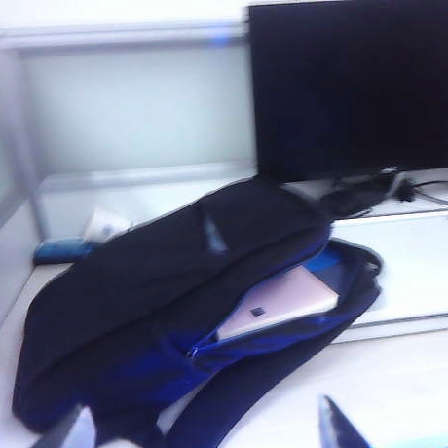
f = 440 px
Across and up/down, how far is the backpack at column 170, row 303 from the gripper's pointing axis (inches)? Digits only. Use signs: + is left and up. [+3.1, -8.9]
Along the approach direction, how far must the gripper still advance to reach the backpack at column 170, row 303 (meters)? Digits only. 0.329
